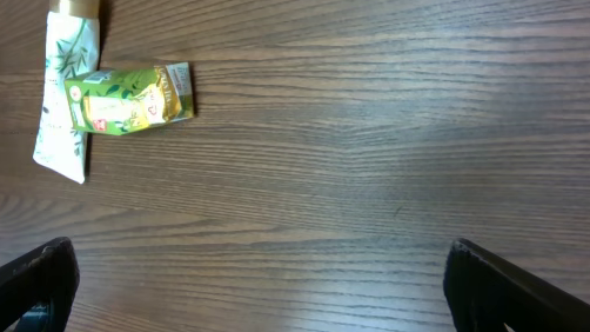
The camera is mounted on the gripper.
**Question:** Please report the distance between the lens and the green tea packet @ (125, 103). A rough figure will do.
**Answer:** Its depth is about 35 cm.

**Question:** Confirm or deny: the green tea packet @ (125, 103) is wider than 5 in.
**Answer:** nope

